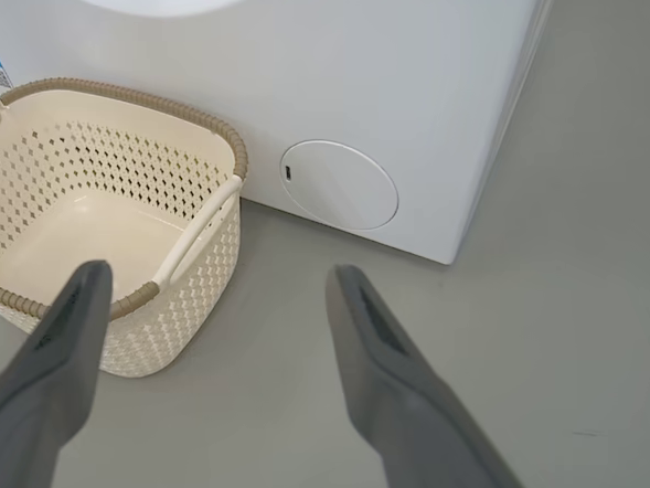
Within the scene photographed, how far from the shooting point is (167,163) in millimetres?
486

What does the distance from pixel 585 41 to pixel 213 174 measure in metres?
0.523

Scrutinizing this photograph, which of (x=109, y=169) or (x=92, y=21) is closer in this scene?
(x=92, y=21)

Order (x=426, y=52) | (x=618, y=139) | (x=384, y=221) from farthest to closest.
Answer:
(x=618, y=139)
(x=384, y=221)
(x=426, y=52)

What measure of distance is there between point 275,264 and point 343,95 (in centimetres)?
18.3

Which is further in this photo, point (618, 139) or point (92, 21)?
point (618, 139)

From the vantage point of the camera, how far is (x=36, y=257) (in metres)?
0.510

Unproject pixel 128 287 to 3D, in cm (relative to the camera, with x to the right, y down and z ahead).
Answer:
(-17.9, 4.2, 48.6)

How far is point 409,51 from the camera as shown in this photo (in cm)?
33.6

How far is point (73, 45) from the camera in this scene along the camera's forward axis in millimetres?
445

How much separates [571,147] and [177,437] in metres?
0.473

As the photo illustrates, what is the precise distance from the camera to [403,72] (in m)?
0.350

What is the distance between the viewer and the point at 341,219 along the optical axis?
0.485 meters

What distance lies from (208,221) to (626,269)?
361 mm

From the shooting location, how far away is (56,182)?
1.750ft

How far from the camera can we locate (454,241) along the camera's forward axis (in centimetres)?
45.6

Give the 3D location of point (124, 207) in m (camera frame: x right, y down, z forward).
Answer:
(-0.208, -0.037, 0.545)

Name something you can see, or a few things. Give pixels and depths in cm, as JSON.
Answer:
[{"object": "washing machine", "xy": [268, 13], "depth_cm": 34.9}, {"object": "basket", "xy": [70, 212], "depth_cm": 54.3}]
